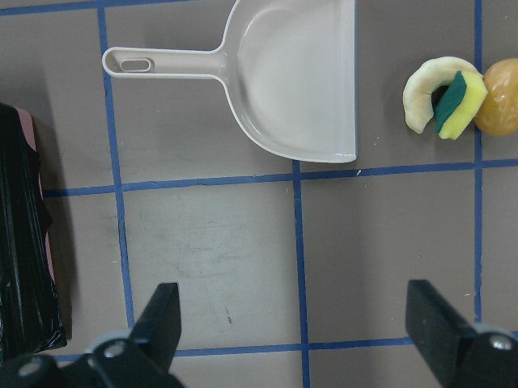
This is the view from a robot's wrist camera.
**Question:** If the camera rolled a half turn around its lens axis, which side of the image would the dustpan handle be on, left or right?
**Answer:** right

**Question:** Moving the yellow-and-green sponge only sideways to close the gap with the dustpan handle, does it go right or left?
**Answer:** left

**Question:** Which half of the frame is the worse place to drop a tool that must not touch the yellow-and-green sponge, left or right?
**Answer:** right

